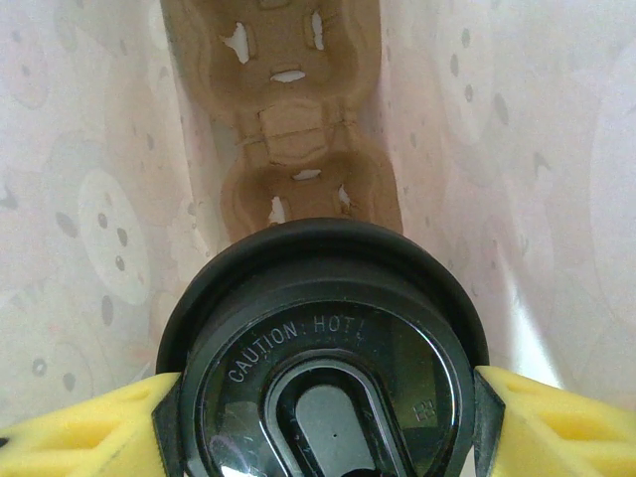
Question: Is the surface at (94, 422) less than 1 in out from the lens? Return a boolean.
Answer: false

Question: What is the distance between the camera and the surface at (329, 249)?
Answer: approx. 3.6 in

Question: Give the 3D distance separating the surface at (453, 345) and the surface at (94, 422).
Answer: approx. 2.9 in

